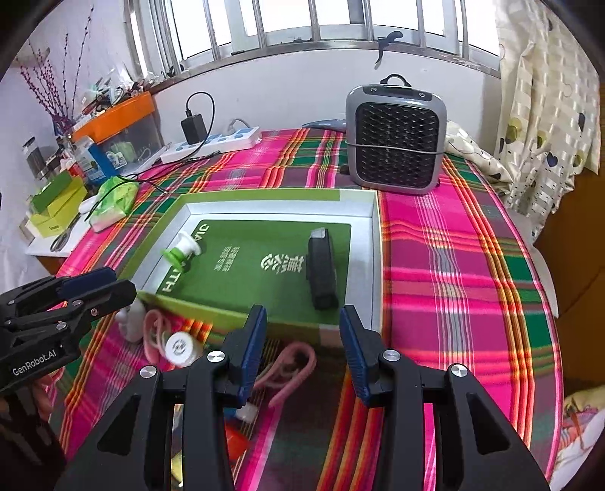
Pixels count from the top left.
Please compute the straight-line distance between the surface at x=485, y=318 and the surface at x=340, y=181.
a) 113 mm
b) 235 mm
b

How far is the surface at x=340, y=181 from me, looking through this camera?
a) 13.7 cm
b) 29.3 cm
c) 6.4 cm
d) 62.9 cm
b

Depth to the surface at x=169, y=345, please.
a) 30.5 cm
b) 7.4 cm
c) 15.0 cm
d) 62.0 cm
c

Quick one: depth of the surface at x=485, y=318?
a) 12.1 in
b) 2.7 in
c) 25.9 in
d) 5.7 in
d

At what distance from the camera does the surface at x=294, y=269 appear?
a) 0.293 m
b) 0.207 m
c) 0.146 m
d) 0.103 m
b

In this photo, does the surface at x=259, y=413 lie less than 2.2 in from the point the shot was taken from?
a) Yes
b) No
b

